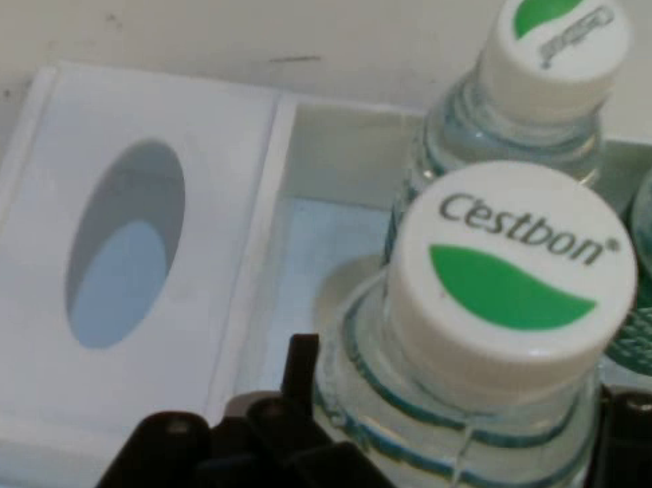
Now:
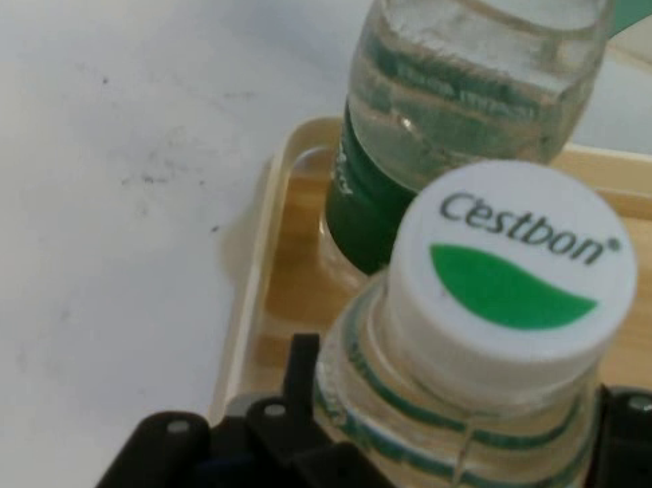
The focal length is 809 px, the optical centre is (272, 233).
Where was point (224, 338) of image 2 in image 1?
out of view
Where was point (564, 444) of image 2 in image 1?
moved
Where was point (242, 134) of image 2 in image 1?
out of view
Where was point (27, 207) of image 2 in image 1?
out of view
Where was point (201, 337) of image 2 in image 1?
out of view
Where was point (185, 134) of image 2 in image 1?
out of view
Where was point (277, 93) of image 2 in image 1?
out of view
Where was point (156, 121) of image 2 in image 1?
out of view
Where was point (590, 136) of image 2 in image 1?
out of view
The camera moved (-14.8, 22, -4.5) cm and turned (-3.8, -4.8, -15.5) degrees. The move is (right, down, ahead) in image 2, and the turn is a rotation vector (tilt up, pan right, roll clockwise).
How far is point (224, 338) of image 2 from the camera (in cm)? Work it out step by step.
Same point in image 1: out of view, so can't triangulate
Estimated depth ≈ 30.3 cm
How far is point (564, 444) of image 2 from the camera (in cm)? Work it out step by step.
Same point in image 1: it moved, so can't triangulate
Estimated depth ≈ 13.4 cm
